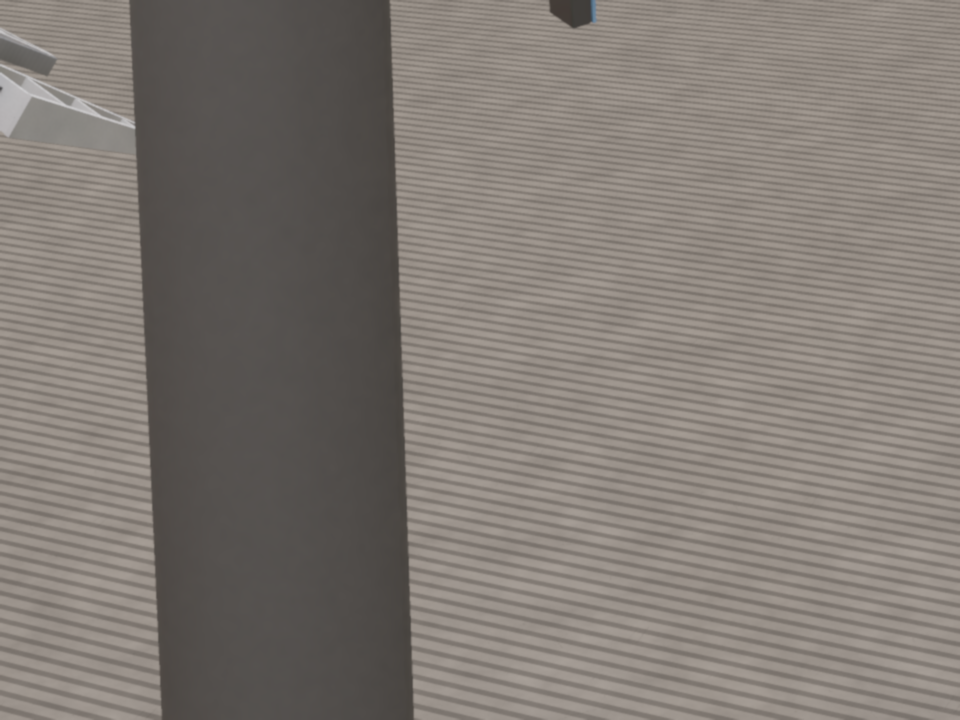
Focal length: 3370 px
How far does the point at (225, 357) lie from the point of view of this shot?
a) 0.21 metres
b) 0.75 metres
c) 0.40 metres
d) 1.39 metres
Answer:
b)
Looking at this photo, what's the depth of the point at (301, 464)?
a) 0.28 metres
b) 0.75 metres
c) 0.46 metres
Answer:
b)
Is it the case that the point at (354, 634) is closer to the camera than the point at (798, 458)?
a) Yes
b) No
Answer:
a)
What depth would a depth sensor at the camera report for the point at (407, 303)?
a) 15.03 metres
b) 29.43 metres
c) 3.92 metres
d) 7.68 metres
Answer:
c)
